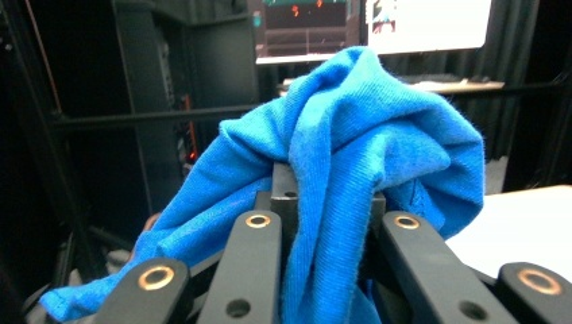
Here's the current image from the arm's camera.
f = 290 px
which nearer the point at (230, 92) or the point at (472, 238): The point at (472, 238).
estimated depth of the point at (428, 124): 8.5 centimeters.
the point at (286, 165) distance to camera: 10.0 centimeters.
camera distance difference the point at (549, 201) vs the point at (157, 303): 49.0 centimeters.
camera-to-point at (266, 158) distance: 10.7 centimeters.
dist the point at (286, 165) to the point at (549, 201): 66.4 centimeters.
